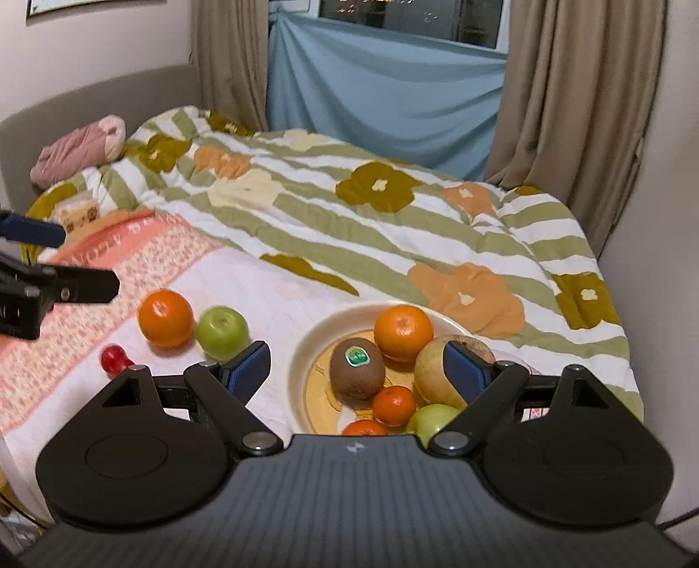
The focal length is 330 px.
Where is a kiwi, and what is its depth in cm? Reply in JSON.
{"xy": [356, 369], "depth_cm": 26.4}
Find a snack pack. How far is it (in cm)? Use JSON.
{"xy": [79, 212], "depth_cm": 68.1}
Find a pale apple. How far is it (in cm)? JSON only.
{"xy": [433, 372], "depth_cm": 25.1}
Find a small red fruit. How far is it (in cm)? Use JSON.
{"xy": [112, 358], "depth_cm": 24.9}
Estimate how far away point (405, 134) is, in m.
1.41
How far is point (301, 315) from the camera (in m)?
0.36
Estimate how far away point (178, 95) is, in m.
1.29
